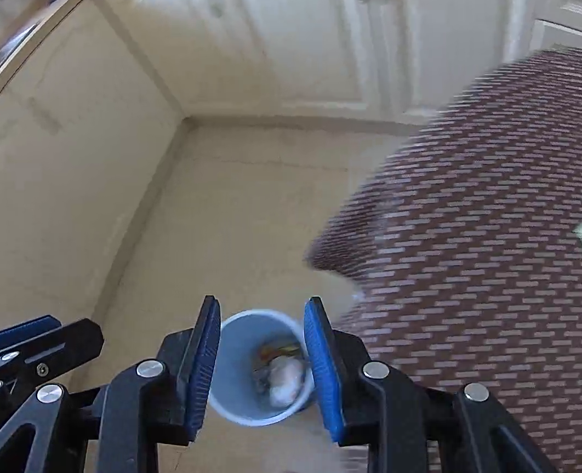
[INFO] sensor-to-surface at (363, 30) distance (cm): 73.2
[INFO] z offset the light blue trash bin at pixel (244, 385) from the surface at (411, 351) (cm): 60.8
[INFO] deeper object, the surface at (163, 395) vs the surface at (43, 265): surface at (43, 265)
[INFO] depth at the surface at (319, 291) (cm): 95.2
[INFO] distance the surface at (319, 291) to the light blue trash bin at pixel (244, 385) (cm): 33.4
